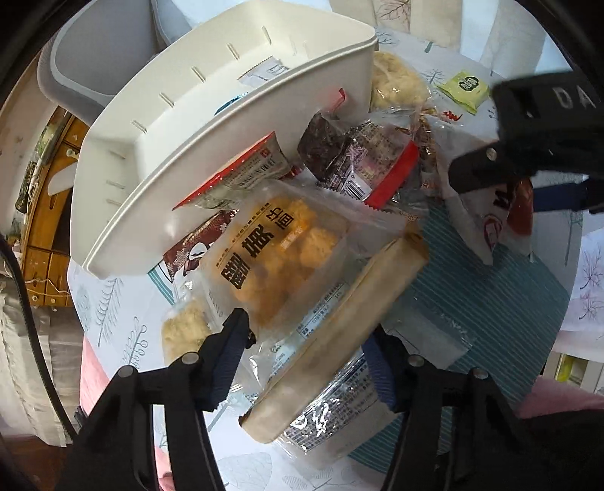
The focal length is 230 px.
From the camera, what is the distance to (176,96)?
0.26m

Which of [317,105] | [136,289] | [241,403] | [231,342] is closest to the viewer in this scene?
[231,342]

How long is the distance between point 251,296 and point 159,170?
3.91 inches

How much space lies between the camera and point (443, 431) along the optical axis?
122 millimetres

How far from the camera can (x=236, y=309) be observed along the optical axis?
0.11 meters

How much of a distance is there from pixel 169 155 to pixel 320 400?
0.18m

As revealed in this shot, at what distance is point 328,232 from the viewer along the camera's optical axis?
11.9cm

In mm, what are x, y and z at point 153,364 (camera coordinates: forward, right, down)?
(201, -165, 122)

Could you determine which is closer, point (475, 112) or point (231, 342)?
point (231, 342)

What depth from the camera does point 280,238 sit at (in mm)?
124

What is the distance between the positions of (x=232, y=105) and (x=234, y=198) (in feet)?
0.20

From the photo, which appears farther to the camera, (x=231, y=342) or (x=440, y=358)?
(x=440, y=358)

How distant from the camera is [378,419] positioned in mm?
114

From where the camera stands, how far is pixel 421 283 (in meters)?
0.15

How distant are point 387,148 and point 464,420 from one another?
153mm

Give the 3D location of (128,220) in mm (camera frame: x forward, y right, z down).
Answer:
(136, -127, -26)

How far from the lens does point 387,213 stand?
0.416 feet

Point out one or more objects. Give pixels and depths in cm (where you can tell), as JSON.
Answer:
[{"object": "grey chair", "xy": [106, 57]}, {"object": "white bin", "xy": [125, 196]}, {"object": "long beige pack", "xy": [340, 321], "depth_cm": 9.7}, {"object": "orange snack pack", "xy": [279, 257], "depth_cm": 12.1}]
